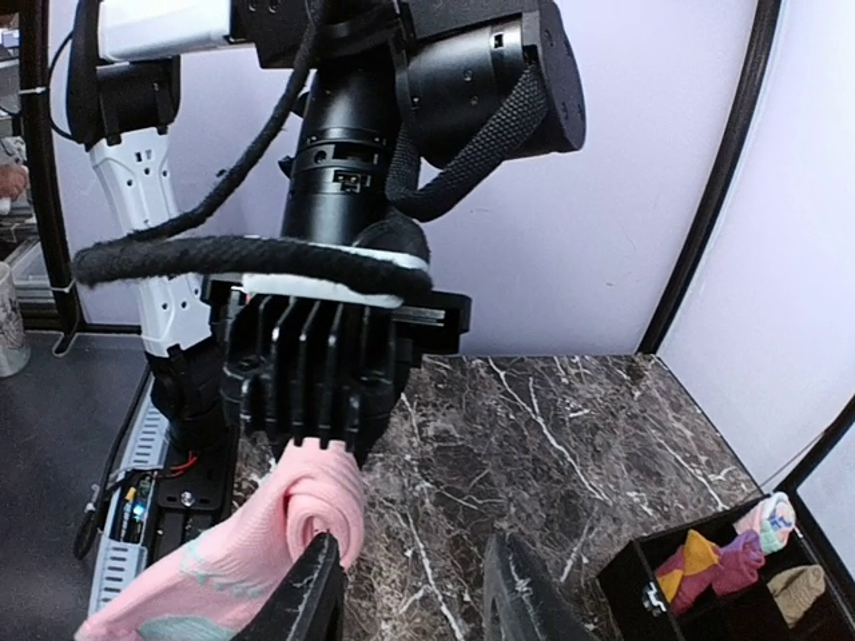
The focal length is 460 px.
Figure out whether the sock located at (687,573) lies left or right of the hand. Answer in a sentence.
From the hand's current position, the sock located at (687,573) is to the right.
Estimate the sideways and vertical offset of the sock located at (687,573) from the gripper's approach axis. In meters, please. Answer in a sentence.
The alignment correction needed for the sock located at (687,573) in the tool frame is 0.259 meters to the right and 0.275 meters down.
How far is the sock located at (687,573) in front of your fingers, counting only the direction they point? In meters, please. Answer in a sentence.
The axial distance from the jaws to the sock located at (687,573) is 0.140 meters.
